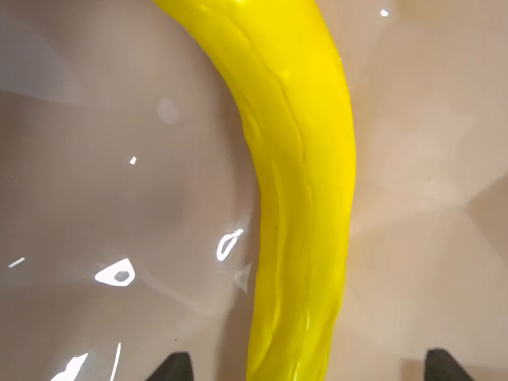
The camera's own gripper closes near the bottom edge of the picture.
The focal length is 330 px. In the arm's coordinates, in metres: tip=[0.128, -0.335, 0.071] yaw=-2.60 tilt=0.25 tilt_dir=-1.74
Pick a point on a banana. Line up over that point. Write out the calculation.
Banana: pixel (299, 138)
Where the gripper would land: (279, 276)
Gap right in the image ≈ 0.002 m
Gap up in the image ≈ 0.062 m
Image right, in the arm's axes = (cos(yaw), sin(yaw)) = (cos(-2.60), sin(-2.60)) = (-0.857, -0.516)
Image up, in the arm's axes = (-sin(yaw), cos(yaw)) = (0.516, -0.857)
Move = gap right × image right + gap up × image up = 0.002 × (-0.857, -0.516) + 0.062 × (0.516, -0.857) = (0.030, -0.054) m
Target = tip + move = (0.128, -0.335) + (0.030, -0.054) = (0.158, -0.389) m
Distance to move = √(0.030² + (-0.054)²) = 0.062 m
Lined up already (within 0.02 m)? 0.062 ≥ 0.02, so no
